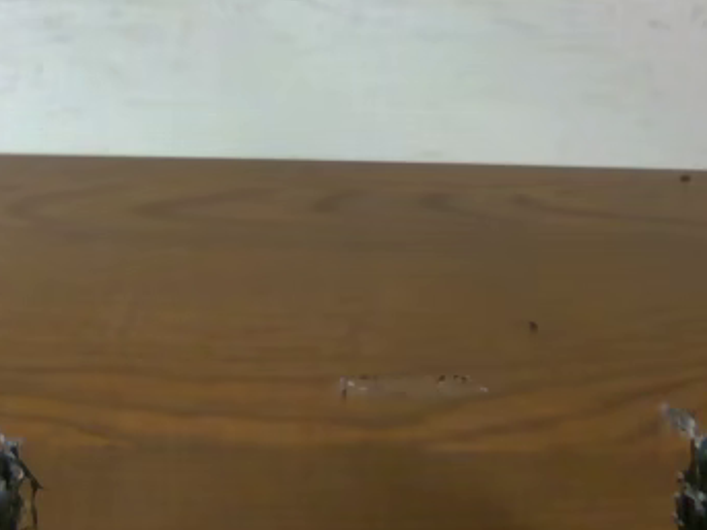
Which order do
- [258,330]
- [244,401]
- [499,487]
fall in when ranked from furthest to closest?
[258,330], [244,401], [499,487]

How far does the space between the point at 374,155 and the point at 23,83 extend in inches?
12.41

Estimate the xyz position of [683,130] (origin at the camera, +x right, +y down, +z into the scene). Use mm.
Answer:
(301, -122, 616)

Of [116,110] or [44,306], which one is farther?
[116,110]

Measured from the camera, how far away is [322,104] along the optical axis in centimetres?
59.3

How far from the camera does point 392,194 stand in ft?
1.859

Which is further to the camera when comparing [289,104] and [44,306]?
[289,104]

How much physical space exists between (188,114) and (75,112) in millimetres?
101

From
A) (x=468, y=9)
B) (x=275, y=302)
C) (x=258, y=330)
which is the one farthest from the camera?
(x=468, y=9)

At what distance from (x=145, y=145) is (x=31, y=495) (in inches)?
15.20

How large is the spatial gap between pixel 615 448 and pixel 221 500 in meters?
0.192

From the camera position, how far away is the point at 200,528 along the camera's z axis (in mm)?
281

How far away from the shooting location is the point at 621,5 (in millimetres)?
558

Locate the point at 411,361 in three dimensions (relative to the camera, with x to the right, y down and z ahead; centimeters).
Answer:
(3.2, 5.5, 38.2)

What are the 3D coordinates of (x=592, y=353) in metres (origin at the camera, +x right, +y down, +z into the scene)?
(0.140, 0.052, 0.395)

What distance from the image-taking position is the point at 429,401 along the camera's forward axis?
354 mm

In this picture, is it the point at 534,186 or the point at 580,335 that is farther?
the point at 534,186

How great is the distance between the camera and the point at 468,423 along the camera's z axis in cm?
34.2

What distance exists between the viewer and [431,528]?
28.8cm

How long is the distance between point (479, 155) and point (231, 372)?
13.88 inches

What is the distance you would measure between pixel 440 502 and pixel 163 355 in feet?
0.567

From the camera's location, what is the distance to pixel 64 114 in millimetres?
589

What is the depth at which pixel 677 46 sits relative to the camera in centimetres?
57.8
